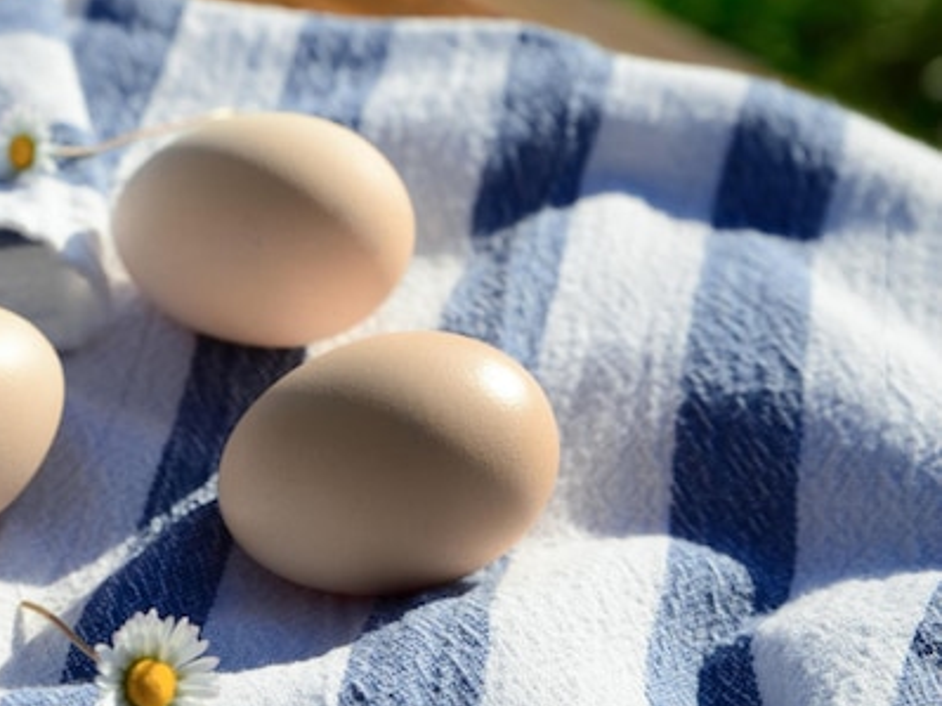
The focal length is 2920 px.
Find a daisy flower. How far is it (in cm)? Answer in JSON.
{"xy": [149, 681], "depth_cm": 44.3}
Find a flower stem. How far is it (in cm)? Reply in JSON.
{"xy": [138, 135], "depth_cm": 55.9}
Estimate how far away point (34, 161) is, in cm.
54.2
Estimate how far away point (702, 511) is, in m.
0.501
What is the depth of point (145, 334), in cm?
53.2
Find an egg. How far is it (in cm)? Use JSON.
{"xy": [390, 463], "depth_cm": 46.4}
